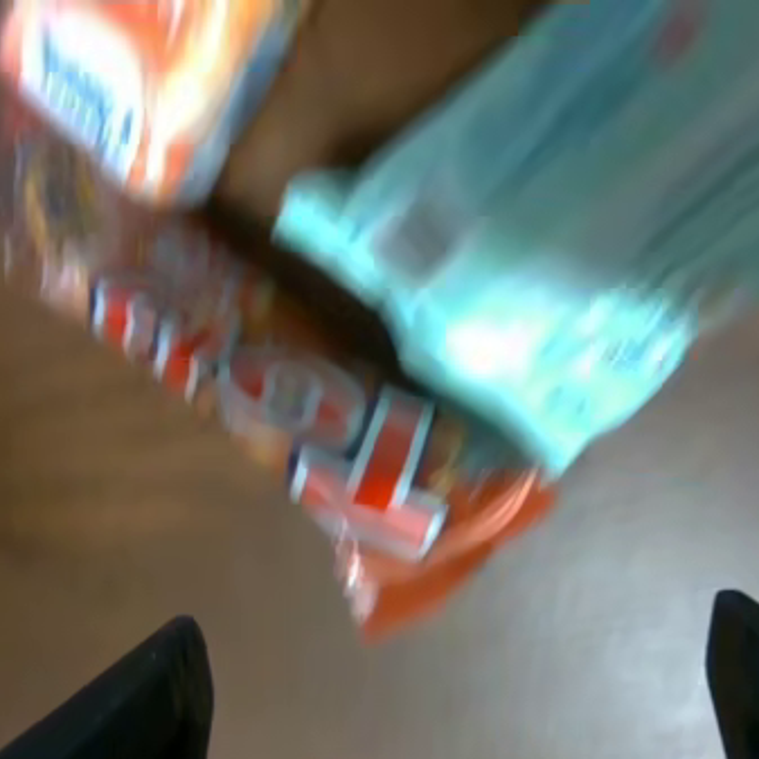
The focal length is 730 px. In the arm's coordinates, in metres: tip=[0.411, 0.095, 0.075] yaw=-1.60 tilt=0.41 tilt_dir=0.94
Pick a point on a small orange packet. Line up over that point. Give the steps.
Small orange packet: pixel (408, 480)
Spot straight below the gripper: (559, 489)
Gap right in the image ~ -0.027 m
Gap up in the image ~ 0.007 m
Image right, in the arm's axes = (cos(yaw), sin(yaw)) = (cos(-1.60), sin(-1.60)) = (-0.029, -1.000)
Image up, in the arm's axes = (-sin(yaw), cos(yaw)) = (1.000, -0.029)
Move = gap right * image right + gap up * image up = -0.027 * (-0.029, -1.000) + 0.007 * (1.000, -0.029) = (0.008, 0.027) m
New position = tip + move = (0.411, 0.095) + (0.008, 0.027) = (0.419, 0.122) m
Length of the move = sqrt(0.008**2 + 0.027**2) = 0.028 m
Lined up before moving (within 0.02 m)? 0.028 >= 0.02, so no
